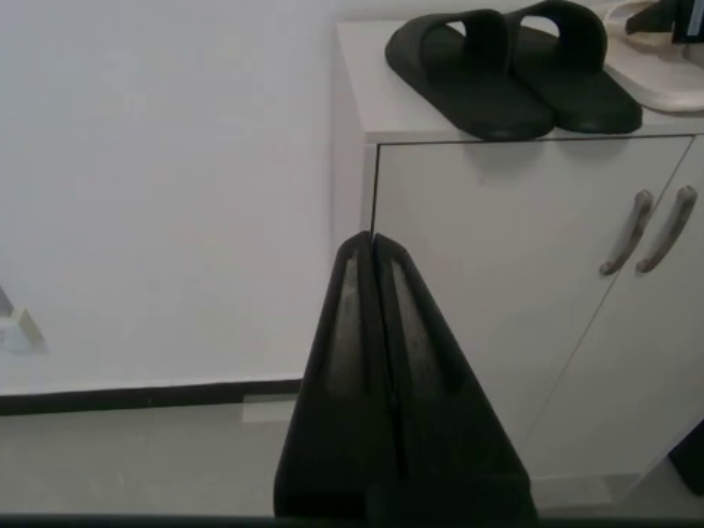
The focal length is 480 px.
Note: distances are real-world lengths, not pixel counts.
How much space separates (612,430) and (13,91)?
0.81m

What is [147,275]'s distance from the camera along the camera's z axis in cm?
66.8

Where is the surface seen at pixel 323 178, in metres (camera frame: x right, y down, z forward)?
(-0.037, -0.107, 0.597)

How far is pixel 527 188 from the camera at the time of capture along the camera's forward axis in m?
0.34

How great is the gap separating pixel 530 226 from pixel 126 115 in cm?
44.0

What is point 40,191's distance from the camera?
568 mm

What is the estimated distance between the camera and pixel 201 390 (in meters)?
0.84

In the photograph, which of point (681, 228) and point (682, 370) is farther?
point (682, 370)

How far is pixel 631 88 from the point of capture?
0.35m

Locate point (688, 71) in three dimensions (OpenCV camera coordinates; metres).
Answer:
(0.246, -0.141, 0.358)

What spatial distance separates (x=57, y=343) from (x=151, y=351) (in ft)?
0.47

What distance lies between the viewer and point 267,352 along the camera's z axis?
0.81m

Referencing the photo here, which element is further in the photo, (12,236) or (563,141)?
(12,236)

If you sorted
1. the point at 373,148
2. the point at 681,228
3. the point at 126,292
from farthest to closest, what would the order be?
the point at 126,292 > the point at 681,228 > the point at 373,148

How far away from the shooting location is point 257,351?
800mm

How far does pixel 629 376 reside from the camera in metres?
0.53

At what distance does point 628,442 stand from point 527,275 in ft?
1.32

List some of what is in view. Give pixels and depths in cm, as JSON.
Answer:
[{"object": "black slippers", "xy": [509, 66], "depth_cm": 34.8}]
